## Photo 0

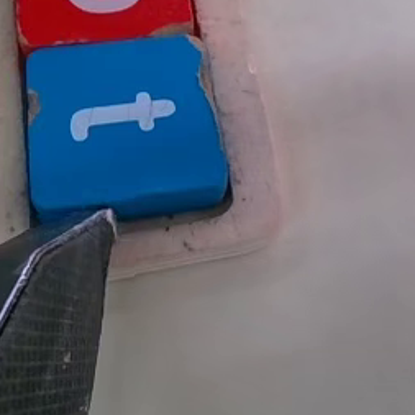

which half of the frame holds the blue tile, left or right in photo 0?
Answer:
Left.
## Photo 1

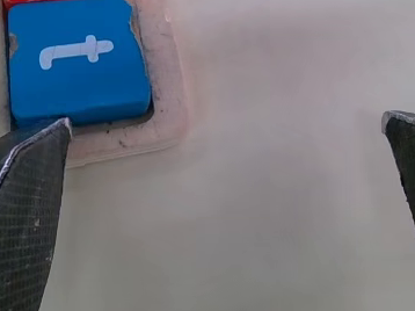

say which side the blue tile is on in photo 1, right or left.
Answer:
Left.
